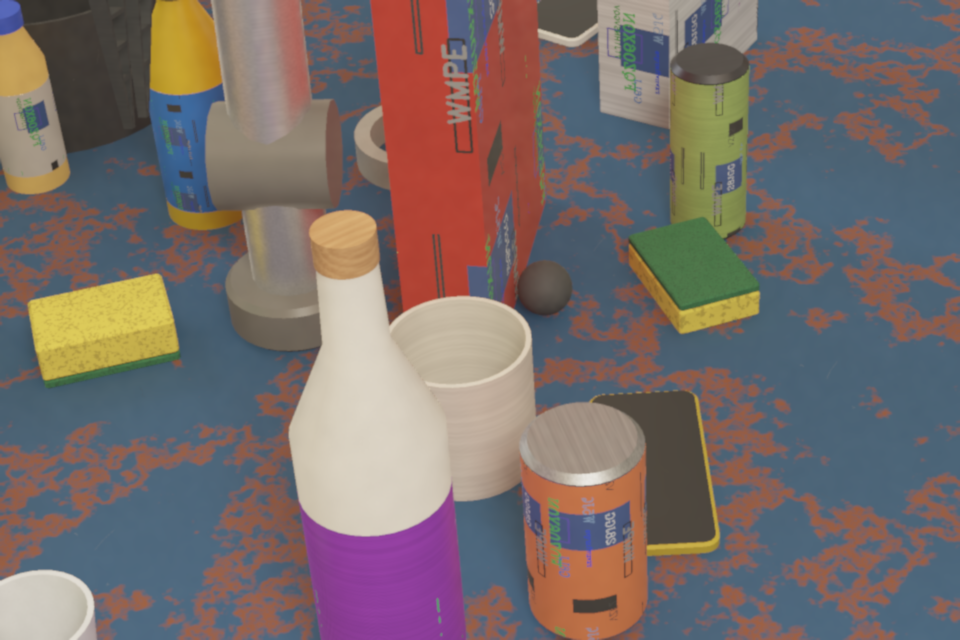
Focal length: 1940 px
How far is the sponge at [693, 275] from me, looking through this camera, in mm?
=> 1287
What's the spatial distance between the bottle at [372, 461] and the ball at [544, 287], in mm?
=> 401
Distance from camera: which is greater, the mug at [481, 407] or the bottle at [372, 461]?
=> mug
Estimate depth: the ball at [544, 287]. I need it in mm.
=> 1280
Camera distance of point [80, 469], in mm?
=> 1207
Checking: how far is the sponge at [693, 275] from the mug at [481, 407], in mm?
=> 232
